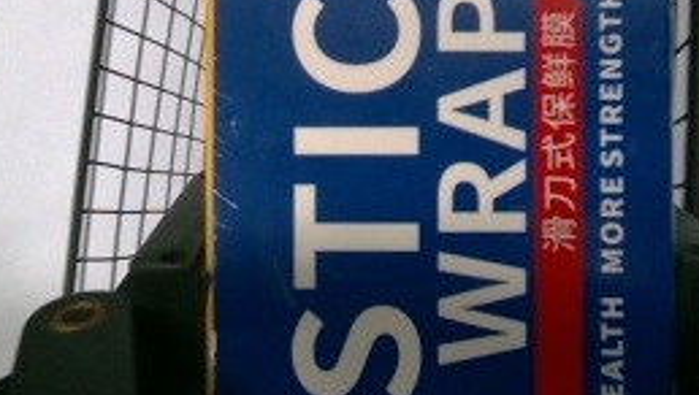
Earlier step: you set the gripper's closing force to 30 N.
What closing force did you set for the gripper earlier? 30 N
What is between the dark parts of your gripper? A plastic wrap box
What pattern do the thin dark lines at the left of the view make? A grid
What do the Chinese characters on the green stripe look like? The stripe behind the Chinese characters is red, not green, and the characters are light-coloured.
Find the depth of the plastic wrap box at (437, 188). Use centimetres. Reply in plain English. I'd say 6.4 centimetres.
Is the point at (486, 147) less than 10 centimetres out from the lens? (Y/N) Y
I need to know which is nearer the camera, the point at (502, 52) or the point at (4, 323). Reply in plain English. That's the point at (502, 52).
